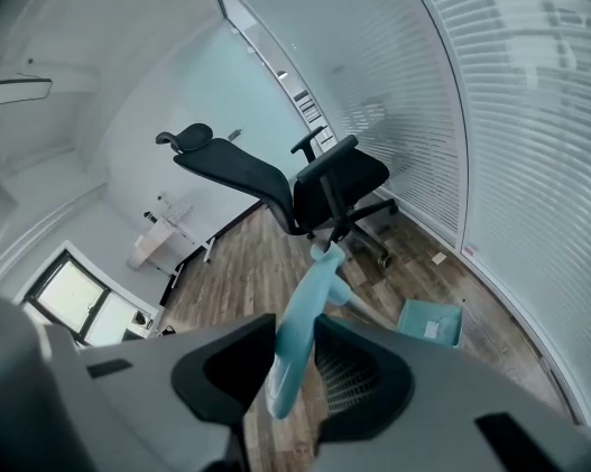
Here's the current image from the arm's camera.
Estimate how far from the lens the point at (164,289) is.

245.8 cm

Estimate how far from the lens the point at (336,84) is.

72.7 cm

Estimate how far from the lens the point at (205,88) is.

157.6 cm

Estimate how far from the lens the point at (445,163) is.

45.0 cm

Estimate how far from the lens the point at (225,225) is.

268.5 cm

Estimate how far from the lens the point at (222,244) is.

246.6 cm

